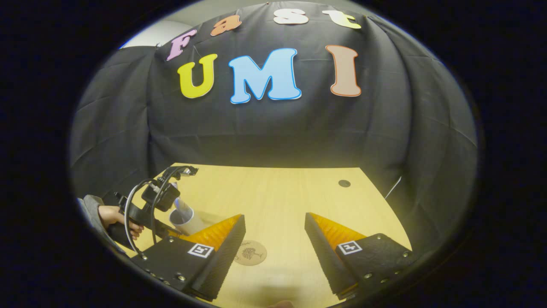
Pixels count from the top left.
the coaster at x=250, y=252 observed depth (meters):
0.249
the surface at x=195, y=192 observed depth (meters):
0.486
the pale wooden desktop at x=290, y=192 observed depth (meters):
0.495
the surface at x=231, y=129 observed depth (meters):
0.709
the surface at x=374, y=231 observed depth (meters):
0.257
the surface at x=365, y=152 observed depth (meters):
0.555
